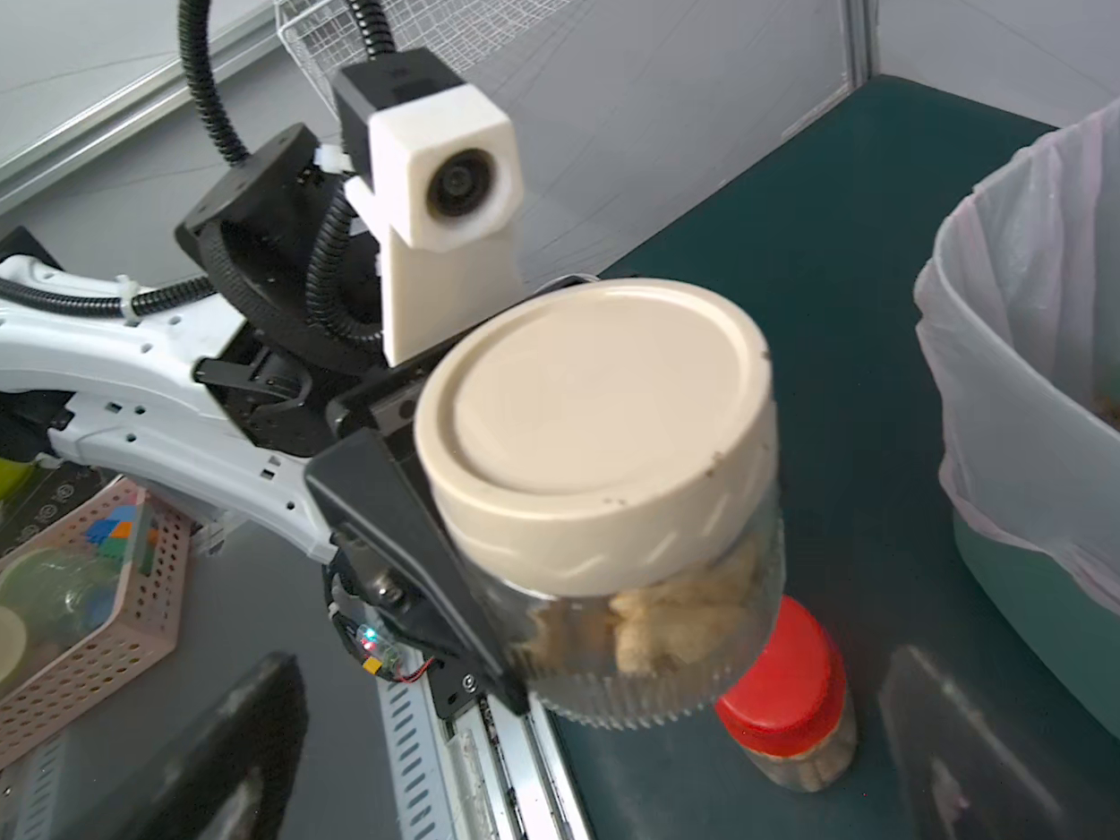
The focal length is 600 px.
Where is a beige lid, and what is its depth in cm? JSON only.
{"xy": [594, 430], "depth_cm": 12.3}
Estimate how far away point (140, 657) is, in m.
0.61
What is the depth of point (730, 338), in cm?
13.1
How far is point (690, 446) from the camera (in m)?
0.11
